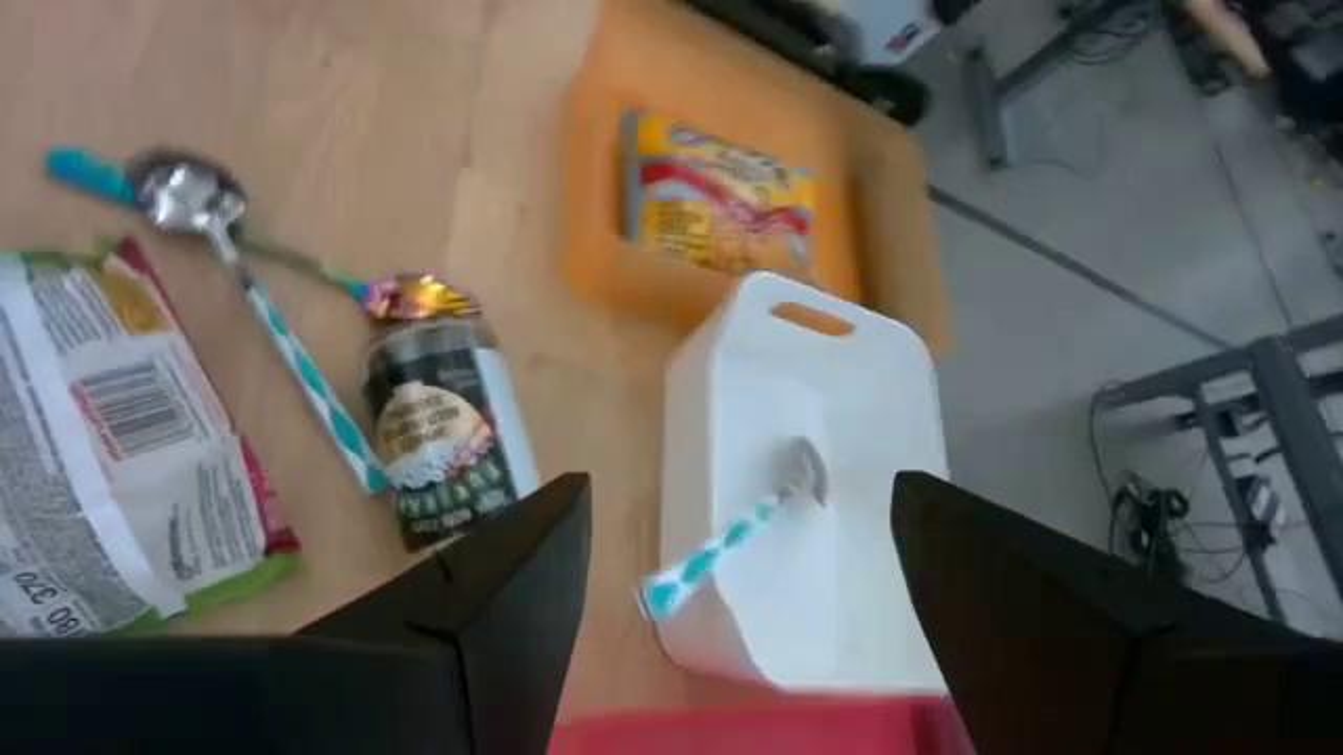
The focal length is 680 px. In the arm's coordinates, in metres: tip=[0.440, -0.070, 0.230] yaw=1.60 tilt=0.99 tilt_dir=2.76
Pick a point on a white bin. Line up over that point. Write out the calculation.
White bin: pixel (808, 493)
Spot straight below the gripper: (421, 655)
Offset right in the image ≈ 0.203 m
Offset up in the image ≈ 0.103 m
Image right, in the arm's axes = (cos(yaw), sin(yaw)) = (cos(1.60), sin(1.60)) = (-0.029, 1.000)
Image up, in the arm's axes = (-sin(yaw), cos(yaw)) = (-1.000, -0.029)
Move = offset right × image right + offset up × image up = 0.203 × (-0.029, 1.000) + 0.103 × (-1.000, -0.029) = (-0.109, 0.200) m
New position = tip + move = (0.440, -0.070) + (-0.109, 0.200) = (0.331, 0.130) m
Distance to move = √((-0.109)² + 0.200²) = 0.228 m
Lined up before the move (within 0.02 m)? 0.228 ≥ 0.02, so no
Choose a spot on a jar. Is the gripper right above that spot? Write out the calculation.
Jar: pixel (437, 439)
Spot straight below the gripper: (421, 655)
Offset right in the image ≈ -0.020 m (as if seen from straight overhead; perspective puts the point's pixel right of the landing spot)
Offset up in the image ≈ 0.068 m
Image right, in the arm's axes = (cos(yaw), sin(yaw)) = (cos(1.60), sin(1.60)) = (-0.029, 1.000)
Image up, in the arm's axes = (-sin(yaw), cos(yaw)) = (-1.000, -0.029)
Move = offset right × image right + offset up × image up = -0.020 × (-0.029, 1.000) + 0.068 × (-1.000, -0.029) = (-0.067, -0.022) m
New position = tip + move = (0.440, -0.070) + (-0.067, -0.022) = (0.373, -0.092) m
Distance to move = √((-0.067)² + (-0.022)²) = 0.071 m
Lined up (within 0.02 m)? 0.071 ≥ 0.02, so no
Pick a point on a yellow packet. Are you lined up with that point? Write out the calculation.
Yellow packet: pixel (710, 179)
Spot straight below the gripper: (421, 655)
Offset right in the image ≈ 0.102 m
Offset up in the image ≈ 0.259 m
Image right, in the arm's axes = (cos(yaw), sin(yaw)) = (cos(1.60), sin(1.60)) = (-0.029, 1.000)
Image up, in the arm's axes = (-sin(yaw), cos(yaw)) = (-1.000, -0.029)
Move = offset right × image right + offset up × image up = 0.102 × (-0.029, 1.000) + 0.259 × (-1.000, -0.029) = (-0.262, 0.094) m
New position = tip + move = (0.440, -0.070) + (-0.262, 0.094) = (0.178, 0.024) m
Distance to move = √((-0.262)² + 0.094²) = 0.278 m
Lined up (within 0.02 m)? 0.278 ≥ 0.02, so no
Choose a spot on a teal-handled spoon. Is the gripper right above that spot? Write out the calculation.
Teal-handled spoon: pixel (231, 265)
Spot straight below the gripper: (421, 655)
Offset right in the image ≈ -0.108 m
Offset up in the image ≈ 0.143 m
Image right, in the arm's axes = (cos(yaw), sin(yaw)) = (cos(1.60), sin(1.60)) = (-0.029, 1.000)
Image up, in the arm's axes = (-sin(yaw), cos(yaw)) = (-1.000, -0.029)
Move = offset right × image right + offset up × image up = -0.108 × (-0.029, 1.000) + 0.143 × (-1.000, -0.029) = (-0.140, -0.112) m
New position = tip + move = (0.440, -0.070) + (-0.140, -0.112) = (0.300, -0.182) m
Distance to move = √((-0.140)² + (-0.112)²) = 0.179 m
Lined up (within 0.02 m)? 0.179 ≥ 0.02, so no
